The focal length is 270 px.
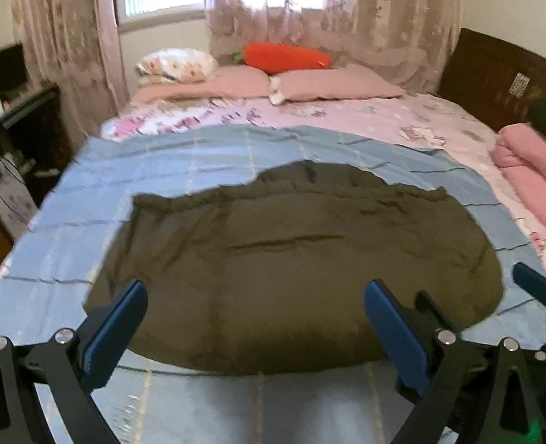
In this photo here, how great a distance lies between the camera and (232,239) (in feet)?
1.043

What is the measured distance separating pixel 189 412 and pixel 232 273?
196mm

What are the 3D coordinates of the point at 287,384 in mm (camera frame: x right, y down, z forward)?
(22, 210, 297)

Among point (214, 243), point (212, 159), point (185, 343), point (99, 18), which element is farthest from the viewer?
point (99, 18)

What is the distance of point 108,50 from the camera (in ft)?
3.586

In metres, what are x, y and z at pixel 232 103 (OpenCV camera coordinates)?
(-0.168, -0.502, 1.047)

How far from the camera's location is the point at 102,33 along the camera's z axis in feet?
3.264

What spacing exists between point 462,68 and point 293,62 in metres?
1.161

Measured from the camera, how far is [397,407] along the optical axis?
0.264 m

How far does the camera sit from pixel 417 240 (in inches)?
12.69

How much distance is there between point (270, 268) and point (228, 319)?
0.073 m

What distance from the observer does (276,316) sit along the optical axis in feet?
0.866

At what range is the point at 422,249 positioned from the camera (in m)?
0.313

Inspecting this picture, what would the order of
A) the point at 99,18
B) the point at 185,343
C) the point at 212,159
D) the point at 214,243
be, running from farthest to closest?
the point at 99,18 > the point at 212,159 > the point at 214,243 > the point at 185,343

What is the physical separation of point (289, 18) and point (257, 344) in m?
1.517

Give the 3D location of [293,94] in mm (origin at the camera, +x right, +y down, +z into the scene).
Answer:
(94, -541, 1041)

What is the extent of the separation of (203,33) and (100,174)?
3.560 ft

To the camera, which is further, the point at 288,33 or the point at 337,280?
the point at 288,33

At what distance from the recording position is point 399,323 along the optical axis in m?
0.087

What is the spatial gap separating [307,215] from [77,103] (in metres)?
1.738

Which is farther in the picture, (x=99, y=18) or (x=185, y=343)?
(x=99, y=18)

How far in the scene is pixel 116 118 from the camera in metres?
0.976

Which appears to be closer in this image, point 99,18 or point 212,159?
point 212,159
